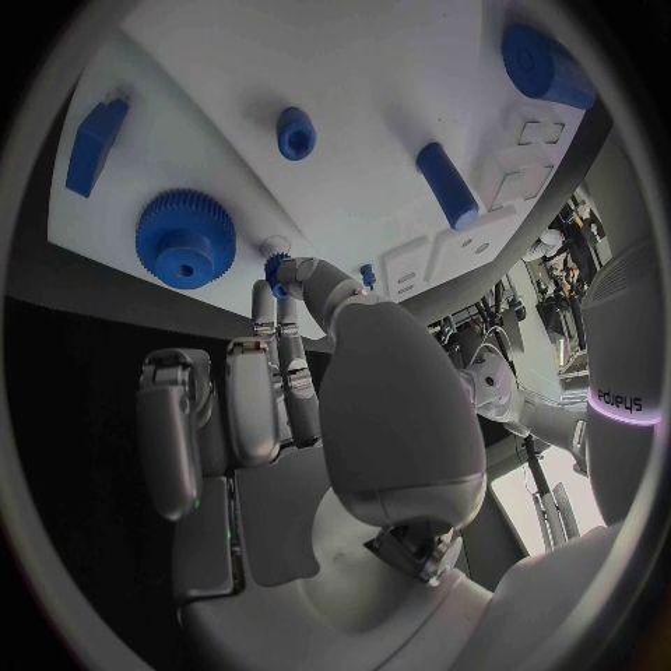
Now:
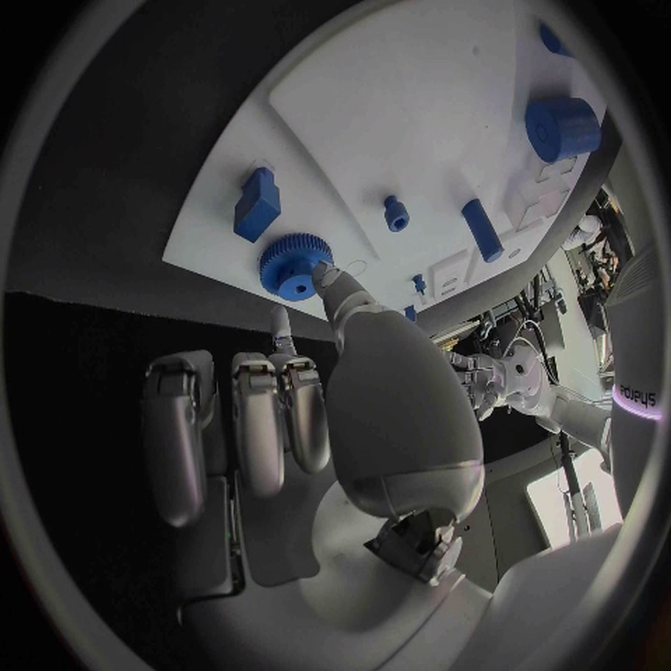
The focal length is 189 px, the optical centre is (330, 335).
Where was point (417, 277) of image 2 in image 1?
[365, 268]
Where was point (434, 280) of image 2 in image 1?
[386, 273]
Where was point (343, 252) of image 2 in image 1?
[247, 220]
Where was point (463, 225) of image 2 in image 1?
[420, 186]
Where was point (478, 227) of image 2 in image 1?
[443, 177]
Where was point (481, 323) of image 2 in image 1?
[441, 329]
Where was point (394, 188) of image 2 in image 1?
[296, 95]
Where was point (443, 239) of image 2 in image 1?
[394, 208]
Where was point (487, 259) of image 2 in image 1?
[457, 222]
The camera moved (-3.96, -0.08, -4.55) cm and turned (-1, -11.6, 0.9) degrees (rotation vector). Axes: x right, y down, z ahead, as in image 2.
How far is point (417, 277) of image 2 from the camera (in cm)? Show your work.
Match in image 1: (365, 268)
Lens distortion: too large to triangulate
Depth by eye ≈ 22.0 cm
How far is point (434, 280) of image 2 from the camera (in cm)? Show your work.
Match in image 1: (386, 273)
Lens distortion: too large to triangulate
Depth by eye ≈ 22.7 cm
